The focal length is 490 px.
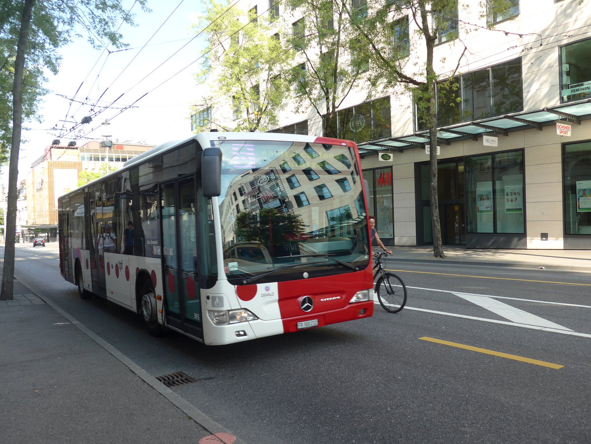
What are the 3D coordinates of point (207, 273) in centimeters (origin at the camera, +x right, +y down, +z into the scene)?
(-98, 57, 542)

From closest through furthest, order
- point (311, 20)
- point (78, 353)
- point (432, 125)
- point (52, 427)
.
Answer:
point (52, 427), point (78, 353), point (432, 125), point (311, 20)

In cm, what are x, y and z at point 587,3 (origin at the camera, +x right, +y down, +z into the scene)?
(1061, -793, 1772)

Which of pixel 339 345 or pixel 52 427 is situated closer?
pixel 52 427

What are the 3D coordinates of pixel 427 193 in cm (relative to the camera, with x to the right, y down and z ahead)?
(719, -154, 2662)

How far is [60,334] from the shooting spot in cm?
749

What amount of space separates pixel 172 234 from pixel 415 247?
20494 mm

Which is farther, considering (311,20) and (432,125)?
(311,20)

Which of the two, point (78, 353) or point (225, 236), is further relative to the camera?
point (78, 353)

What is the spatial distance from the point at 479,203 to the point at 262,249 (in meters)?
19.3

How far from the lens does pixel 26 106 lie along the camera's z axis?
840 inches

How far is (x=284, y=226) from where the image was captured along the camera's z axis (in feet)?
18.6

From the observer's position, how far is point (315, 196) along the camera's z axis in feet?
19.5

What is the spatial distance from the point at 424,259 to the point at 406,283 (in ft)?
23.3

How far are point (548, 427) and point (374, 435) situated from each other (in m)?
1.30

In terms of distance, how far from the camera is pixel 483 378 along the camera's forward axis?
480 centimetres

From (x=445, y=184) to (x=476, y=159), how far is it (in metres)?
3.11

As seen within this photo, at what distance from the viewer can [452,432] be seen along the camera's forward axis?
12.0 feet

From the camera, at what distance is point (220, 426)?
3867mm

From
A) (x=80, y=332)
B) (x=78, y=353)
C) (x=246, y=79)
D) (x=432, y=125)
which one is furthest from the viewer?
(x=246, y=79)

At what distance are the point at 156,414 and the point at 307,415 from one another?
4.23 ft

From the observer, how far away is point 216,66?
2895cm

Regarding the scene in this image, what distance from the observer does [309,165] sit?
6.02 m
